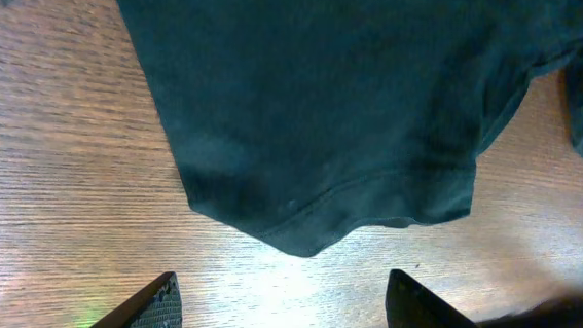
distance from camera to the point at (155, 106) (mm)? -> 95 mm
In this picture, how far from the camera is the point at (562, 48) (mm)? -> 139 mm
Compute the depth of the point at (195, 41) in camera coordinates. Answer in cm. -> 9.0 cm
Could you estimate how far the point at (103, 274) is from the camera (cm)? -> 12.2 cm
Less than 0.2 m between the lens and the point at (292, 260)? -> Yes
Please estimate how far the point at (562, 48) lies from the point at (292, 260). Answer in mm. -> 145 mm
